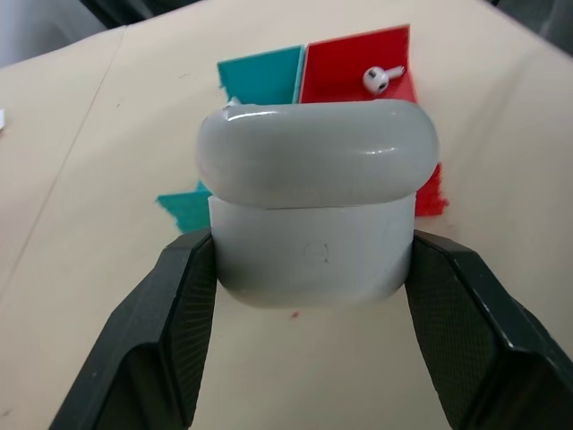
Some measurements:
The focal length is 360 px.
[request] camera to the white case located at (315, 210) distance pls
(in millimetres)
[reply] 79 mm.
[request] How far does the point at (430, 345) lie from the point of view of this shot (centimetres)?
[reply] 7.9 cm.
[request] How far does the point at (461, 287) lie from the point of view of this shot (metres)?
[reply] 0.067 m.
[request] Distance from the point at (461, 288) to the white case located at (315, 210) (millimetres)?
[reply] 33 mm.
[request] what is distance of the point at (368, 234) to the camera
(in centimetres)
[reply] 8.0 cm.
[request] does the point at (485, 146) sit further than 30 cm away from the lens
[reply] No.
